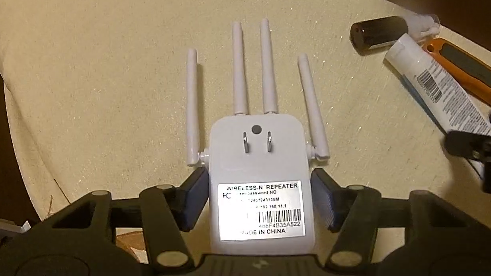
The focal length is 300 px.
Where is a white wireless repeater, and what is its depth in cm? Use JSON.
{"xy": [256, 158], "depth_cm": 13.6}
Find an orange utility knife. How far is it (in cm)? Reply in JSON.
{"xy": [475, 76], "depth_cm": 20.7}
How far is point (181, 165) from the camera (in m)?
0.202
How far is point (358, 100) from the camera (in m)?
0.220
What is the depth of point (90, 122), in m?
0.218
